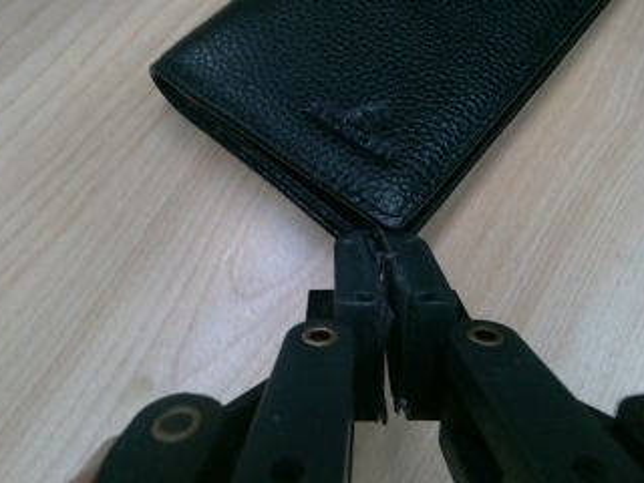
How far away from the viewer does the spot at (514, 133) sit (inches)? Round it.
6 in
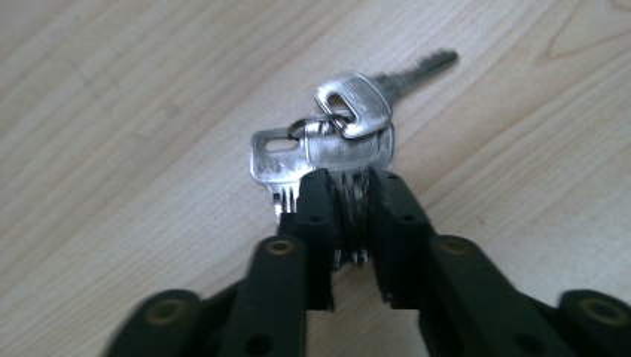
How far away from the viewer does the spot at (380, 234) sit?
1. 3 in
2. 2 in
1
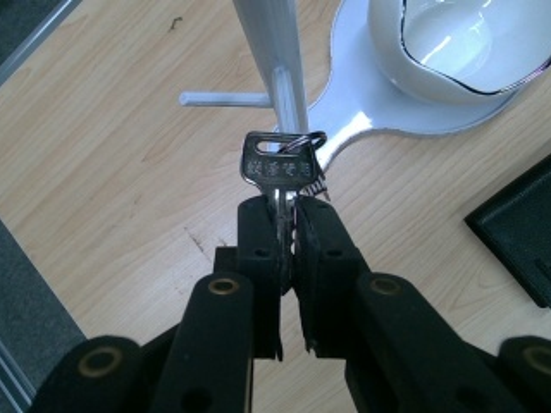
How far away from the viewer does the spot at (253, 262) sit?
1. 2 in
2. 3 in
2
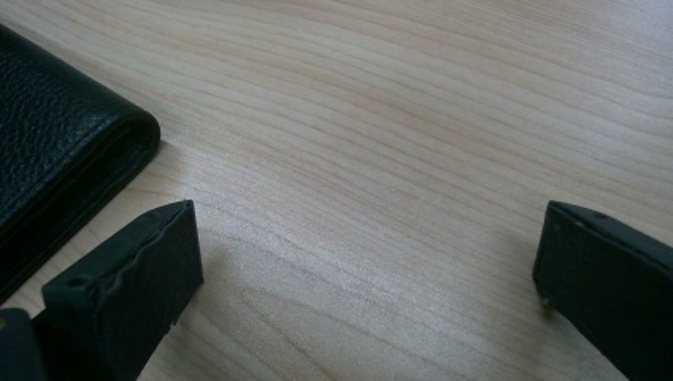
How far away from the viewer does the spot at (338, 351) sit?
1. 2 in
2. 3 in
2
